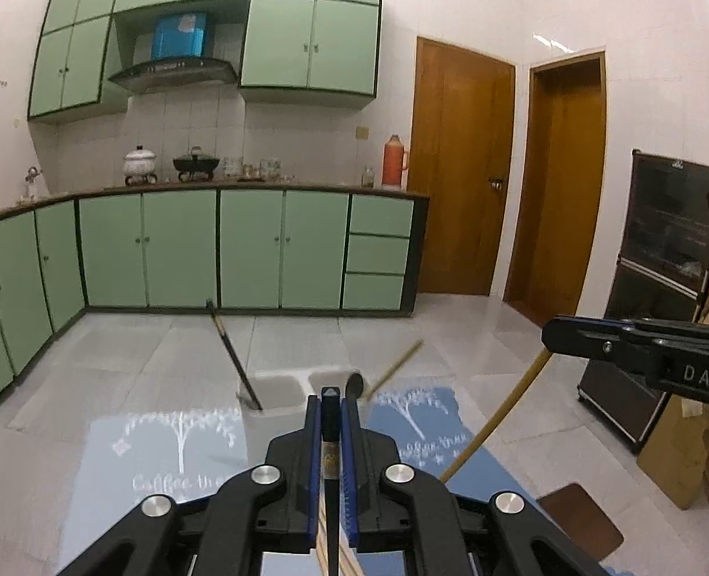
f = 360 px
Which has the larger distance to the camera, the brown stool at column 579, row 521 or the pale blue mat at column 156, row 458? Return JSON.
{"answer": "brown stool"}
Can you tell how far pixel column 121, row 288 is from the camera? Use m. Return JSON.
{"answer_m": 1.85}
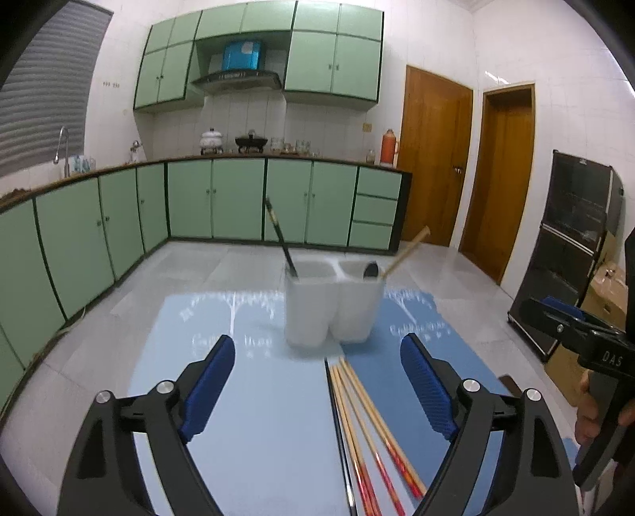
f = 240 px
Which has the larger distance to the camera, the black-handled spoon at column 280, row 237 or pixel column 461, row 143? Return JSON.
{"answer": "pixel column 461, row 143"}
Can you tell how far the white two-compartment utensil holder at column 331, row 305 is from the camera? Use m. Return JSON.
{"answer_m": 0.35}
